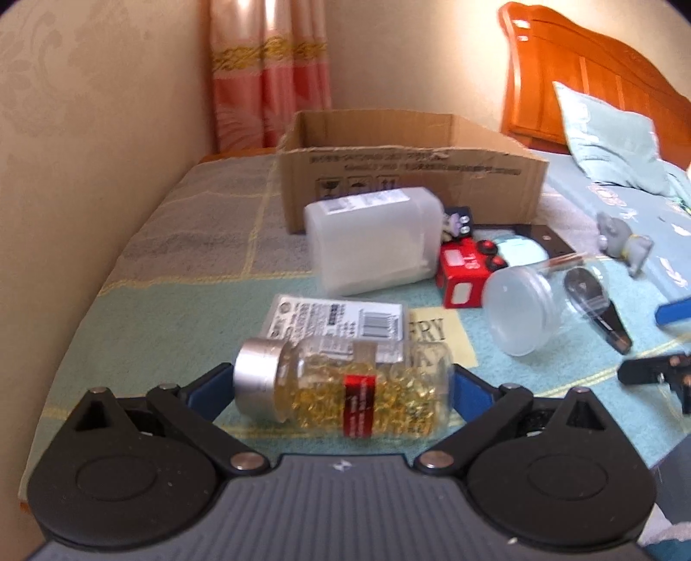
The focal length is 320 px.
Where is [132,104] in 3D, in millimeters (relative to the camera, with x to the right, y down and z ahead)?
(-248, -219, 273)

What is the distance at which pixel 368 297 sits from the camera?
21.8 centimetres

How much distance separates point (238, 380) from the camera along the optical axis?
12.3 cm

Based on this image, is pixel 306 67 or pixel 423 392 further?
pixel 306 67

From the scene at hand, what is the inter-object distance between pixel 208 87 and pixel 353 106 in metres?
0.668

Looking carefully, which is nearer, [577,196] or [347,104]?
[577,196]

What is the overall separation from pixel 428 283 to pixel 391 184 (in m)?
0.088

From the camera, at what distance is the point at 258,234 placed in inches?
10.95

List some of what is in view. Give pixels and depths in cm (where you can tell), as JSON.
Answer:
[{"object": "open cardboard box", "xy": [410, 181]}, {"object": "white plastic container", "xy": [372, 242], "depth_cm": 19.4}]

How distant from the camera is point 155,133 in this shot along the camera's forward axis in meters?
0.338

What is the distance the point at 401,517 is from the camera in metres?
0.044

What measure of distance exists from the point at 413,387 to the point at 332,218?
0.108 m

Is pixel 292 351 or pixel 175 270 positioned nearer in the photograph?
pixel 292 351

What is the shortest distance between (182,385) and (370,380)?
113 mm

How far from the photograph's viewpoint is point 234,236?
276 millimetres

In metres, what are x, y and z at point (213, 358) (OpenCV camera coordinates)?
(-0.077, 0.042, 0.180)

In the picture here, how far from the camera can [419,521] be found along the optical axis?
43mm

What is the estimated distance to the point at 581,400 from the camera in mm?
74
